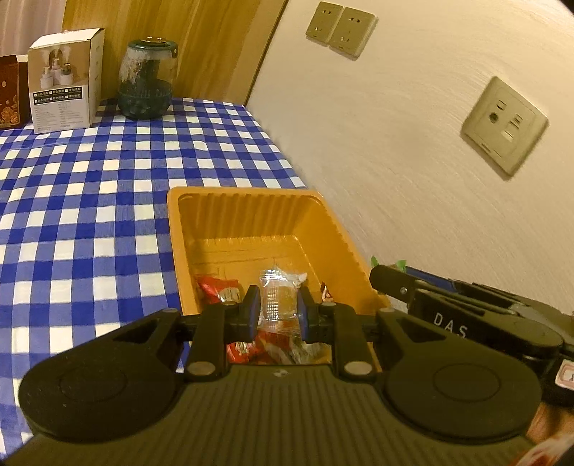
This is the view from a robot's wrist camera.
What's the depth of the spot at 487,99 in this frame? 209mm
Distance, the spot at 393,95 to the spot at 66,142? 557mm
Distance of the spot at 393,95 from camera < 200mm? no
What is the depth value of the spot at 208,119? 567mm
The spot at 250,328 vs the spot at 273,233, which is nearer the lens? the spot at 250,328
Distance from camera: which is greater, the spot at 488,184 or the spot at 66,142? the spot at 66,142
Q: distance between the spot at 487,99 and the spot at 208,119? 546mm
